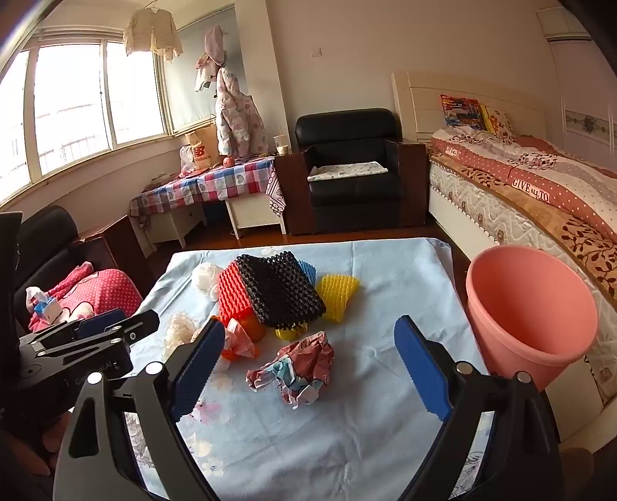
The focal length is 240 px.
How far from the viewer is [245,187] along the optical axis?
1.460 meters

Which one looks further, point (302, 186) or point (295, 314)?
point (302, 186)

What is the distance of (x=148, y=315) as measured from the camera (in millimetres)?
152

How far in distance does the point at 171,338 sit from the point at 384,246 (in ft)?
1.145

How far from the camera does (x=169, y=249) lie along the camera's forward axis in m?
1.781

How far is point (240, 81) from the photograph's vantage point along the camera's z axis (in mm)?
1636

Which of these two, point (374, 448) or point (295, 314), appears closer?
point (374, 448)

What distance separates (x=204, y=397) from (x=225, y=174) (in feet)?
4.781

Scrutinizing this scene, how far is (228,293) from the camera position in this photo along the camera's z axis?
11.29 inches

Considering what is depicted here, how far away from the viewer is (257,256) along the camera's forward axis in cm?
43.0

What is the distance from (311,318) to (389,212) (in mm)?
1284

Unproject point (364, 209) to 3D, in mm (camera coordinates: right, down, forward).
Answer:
(334, -274, 1402)

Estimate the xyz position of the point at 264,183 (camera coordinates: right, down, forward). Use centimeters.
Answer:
(-28.5, -44.7, 143.8)

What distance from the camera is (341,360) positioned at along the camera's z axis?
0.229 m

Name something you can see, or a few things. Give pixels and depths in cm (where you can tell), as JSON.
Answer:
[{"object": "blue floral tablecloth", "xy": [390, 278], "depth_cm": 33.1}, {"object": "pink bin", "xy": [532, 308]}, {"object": "bed", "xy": [540, 185]}, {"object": "black armchair", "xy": [353, 198], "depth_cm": 135.8}, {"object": "checked-cloth bench", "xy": [216, 181], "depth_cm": 144.6}, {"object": "yellow net", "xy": [338, 297]}]

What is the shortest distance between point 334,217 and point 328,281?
116.8 centimetres

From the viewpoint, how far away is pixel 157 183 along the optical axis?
66.47 inches

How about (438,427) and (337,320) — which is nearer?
(438,427)
